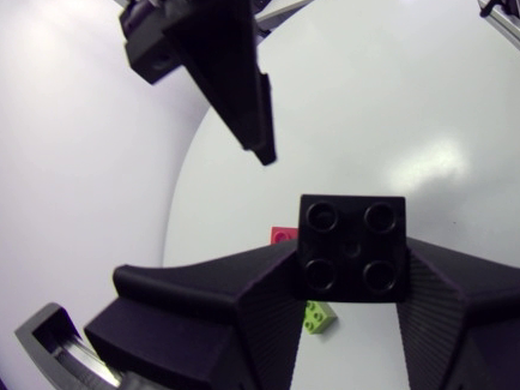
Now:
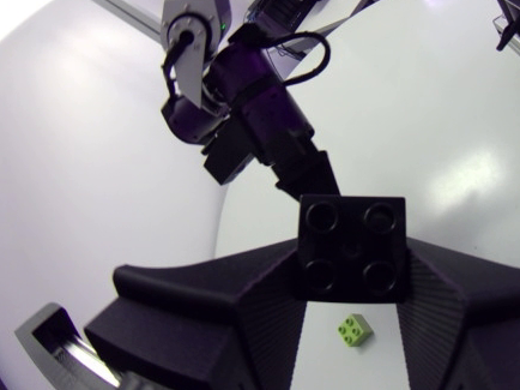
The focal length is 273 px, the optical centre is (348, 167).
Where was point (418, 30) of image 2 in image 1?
[394, 8]
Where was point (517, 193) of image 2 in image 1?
[497, 170]
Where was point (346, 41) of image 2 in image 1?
[315, 21]
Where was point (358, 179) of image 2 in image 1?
[323, 153]
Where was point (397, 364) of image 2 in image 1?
[367, 354]
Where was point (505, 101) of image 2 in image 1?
[484, 78]
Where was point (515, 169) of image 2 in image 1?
[496, 145]
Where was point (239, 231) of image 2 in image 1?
[193, 210]
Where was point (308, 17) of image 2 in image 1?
out of view
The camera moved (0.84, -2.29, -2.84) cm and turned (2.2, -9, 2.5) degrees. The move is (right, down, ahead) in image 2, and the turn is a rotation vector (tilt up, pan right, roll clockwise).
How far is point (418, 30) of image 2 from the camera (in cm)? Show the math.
In image 1: (394, 8)
Lens distortion: too large to triangulate
Estimated depth ≈ 48.5 cm
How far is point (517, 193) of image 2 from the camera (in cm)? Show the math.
In image 1: (497, 170)
Lens distortion: too large to triangulate
Estimated depth ≈ 24.0 cm
